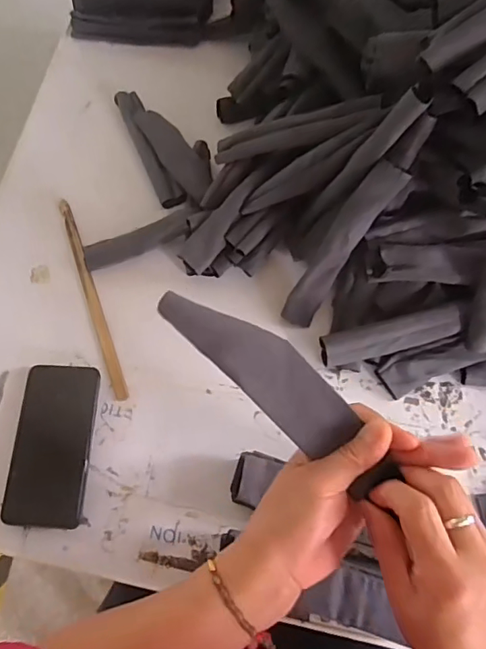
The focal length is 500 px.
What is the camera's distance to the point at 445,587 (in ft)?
0.95

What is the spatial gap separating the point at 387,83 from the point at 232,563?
445 mm

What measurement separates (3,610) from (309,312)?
3.511ft

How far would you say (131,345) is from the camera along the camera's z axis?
0.55m

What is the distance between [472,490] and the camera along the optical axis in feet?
1.74

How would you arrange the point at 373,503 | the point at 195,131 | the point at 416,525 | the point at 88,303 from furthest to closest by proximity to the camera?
the point at 195,131 → the point at 88,303 → the point at 373,503 → the point at 416,525

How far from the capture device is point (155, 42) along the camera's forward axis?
2.439 ft

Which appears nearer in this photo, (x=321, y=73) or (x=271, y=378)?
(x=271, y=378)

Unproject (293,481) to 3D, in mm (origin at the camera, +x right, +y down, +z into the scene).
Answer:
(32, 104, 332)

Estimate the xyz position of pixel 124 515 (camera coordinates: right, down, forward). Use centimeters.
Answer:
(-11.9, 19.1, 48.1)

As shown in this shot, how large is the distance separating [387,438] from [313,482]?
0.179 feet

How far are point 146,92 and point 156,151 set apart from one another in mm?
121

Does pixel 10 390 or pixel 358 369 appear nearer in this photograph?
pixel 10 390

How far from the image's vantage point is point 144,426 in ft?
1.70

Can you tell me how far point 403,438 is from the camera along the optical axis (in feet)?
1.10

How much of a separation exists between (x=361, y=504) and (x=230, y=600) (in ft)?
0.35

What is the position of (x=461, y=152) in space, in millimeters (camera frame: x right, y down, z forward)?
(194, -154, 493)

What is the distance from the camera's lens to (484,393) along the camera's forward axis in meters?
0.58

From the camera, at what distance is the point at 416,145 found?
489mm

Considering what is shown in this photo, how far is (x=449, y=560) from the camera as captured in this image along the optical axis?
0.29 metres

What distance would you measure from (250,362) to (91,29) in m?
0.64

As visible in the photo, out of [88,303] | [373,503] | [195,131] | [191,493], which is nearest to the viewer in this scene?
[373,503]

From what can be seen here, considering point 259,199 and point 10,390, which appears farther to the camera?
point 259,199
